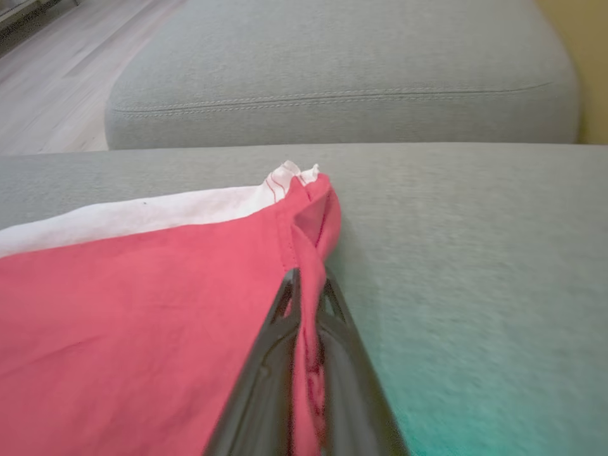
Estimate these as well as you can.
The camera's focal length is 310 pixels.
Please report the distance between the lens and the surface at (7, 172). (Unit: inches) About 9.2 inches from the camera.
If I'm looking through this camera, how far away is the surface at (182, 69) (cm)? Depth: 36.9 centimeters.
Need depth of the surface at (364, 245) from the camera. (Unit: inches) 5.5 inches.
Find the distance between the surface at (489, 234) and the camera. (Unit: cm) Around 13.6 centimeters.
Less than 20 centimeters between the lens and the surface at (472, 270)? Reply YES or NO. YES.
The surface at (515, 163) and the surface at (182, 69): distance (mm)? That's roughly 355 millimeters.
